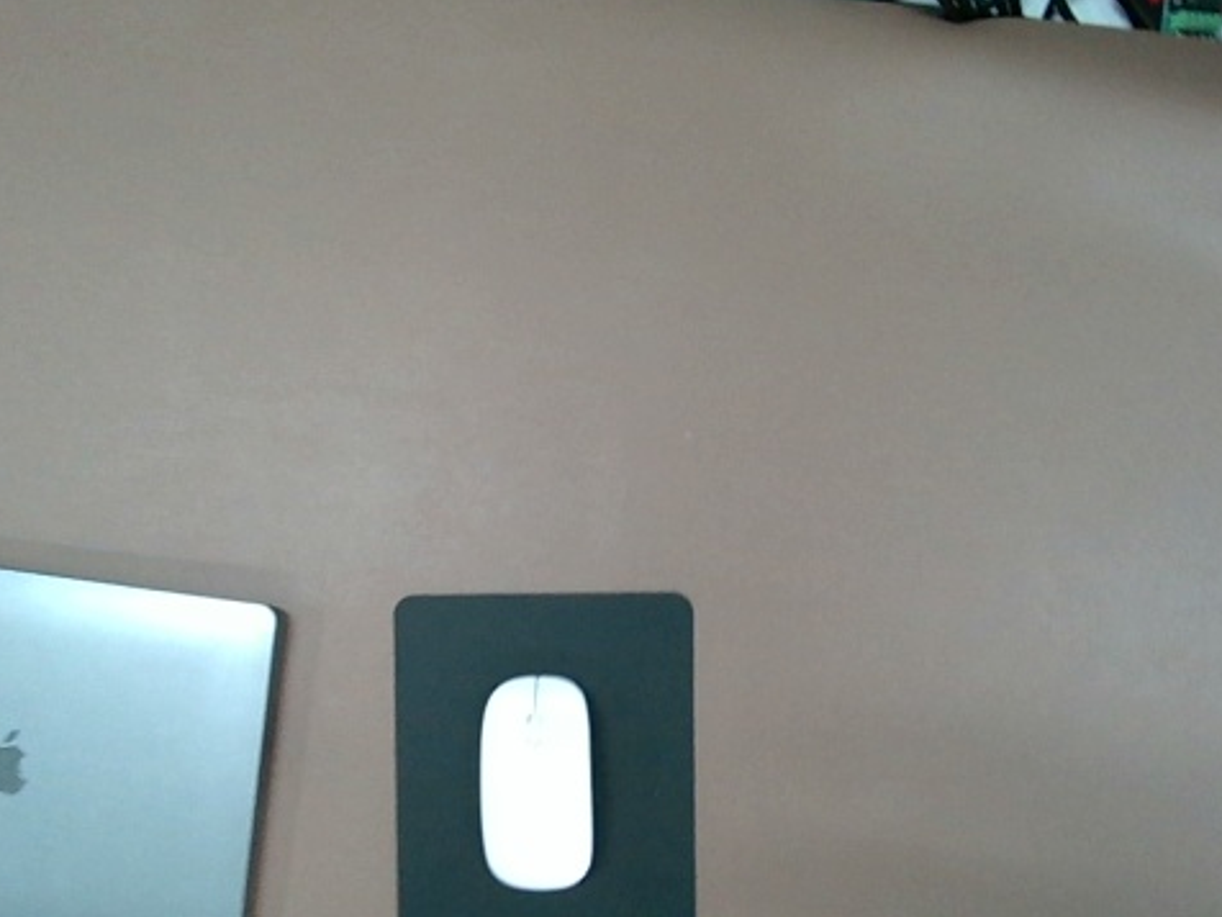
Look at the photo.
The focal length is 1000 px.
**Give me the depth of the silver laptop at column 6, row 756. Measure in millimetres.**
560

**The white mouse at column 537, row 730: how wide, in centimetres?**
5.6

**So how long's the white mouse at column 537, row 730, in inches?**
4.4

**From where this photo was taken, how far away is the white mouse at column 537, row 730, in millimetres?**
517

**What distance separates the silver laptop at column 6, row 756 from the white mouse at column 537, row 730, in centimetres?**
30.7

